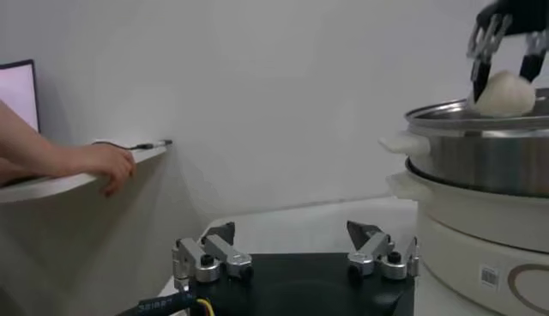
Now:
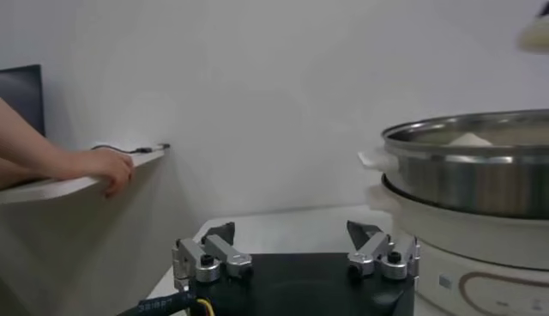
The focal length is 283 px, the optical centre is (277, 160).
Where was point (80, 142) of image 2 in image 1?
[76, 139]
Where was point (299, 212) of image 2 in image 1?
[310, 207]
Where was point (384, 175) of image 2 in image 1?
[409, 161]
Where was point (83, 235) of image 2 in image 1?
[84, 238]
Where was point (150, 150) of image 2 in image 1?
[151, 146]
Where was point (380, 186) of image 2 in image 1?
[406, 173]
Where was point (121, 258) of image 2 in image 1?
[124, 261]
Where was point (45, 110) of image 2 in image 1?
[41, 107]
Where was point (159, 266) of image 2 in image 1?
[164, 269]
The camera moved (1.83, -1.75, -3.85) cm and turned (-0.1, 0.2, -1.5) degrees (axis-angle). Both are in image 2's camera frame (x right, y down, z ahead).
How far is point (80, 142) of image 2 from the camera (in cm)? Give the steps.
Match in image 1: (76, 139)
Lens distortion: small
Without the rotation = (76, 139) rotated by (0.1, -0.2, 1.5) degrees = (75, 133)
Disparity in y = 133 - 142 = -9 px, too small to triangulate
Depth by eye ≈ 75.9 cm
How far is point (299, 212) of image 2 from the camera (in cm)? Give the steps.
Match in image 1: (310, 207)
Lens distortion: small
Without the rotation = (310, 207) rotated by (0.1, -0.2, 1.5) degrees = (308, 207)
Disparity in x = 308 - 299 = 9 px, too small to triangulate
Depth by eye ≈ 73.5 cm
